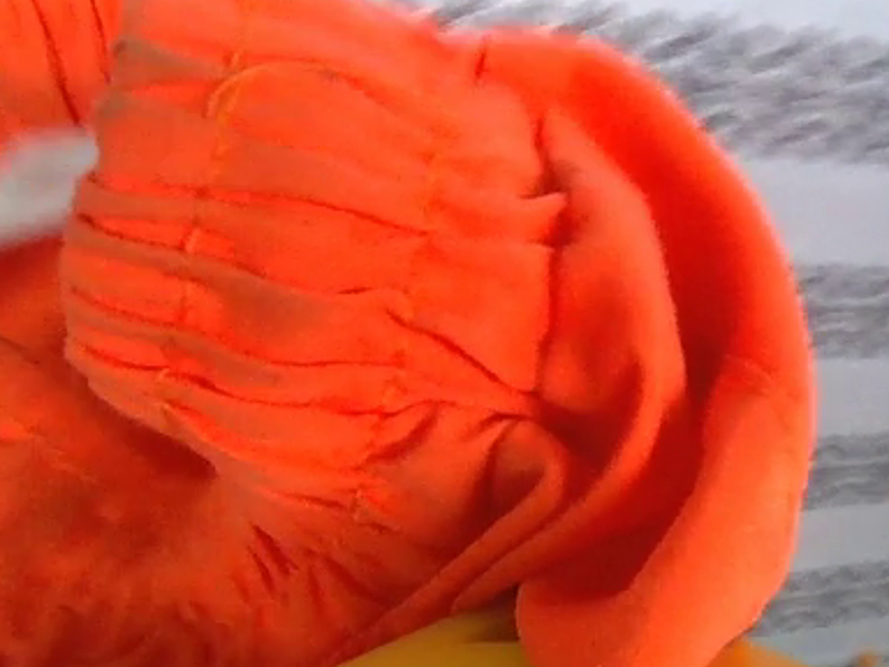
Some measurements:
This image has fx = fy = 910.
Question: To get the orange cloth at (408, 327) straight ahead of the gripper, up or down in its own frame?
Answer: up

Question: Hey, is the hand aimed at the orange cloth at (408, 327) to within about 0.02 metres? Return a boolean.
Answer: false

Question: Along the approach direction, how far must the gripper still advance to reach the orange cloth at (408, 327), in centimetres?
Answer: 1.6

